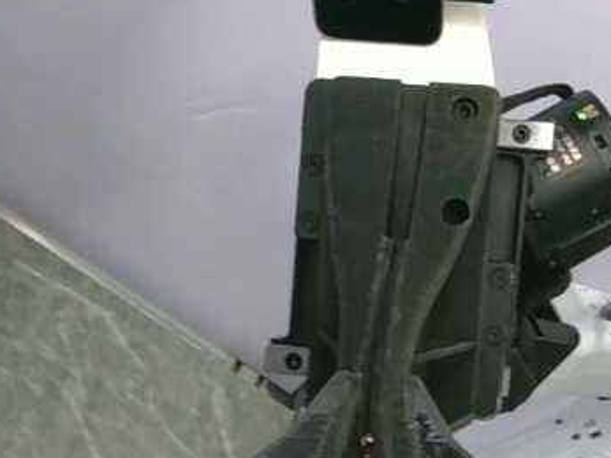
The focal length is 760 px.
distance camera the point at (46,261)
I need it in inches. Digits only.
30.5
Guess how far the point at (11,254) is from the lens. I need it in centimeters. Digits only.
75.4
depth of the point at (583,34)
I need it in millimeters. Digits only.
665
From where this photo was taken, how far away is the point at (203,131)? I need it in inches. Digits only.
29.9
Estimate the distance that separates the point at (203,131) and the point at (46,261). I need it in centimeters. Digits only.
19.8
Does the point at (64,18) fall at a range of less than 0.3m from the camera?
No.
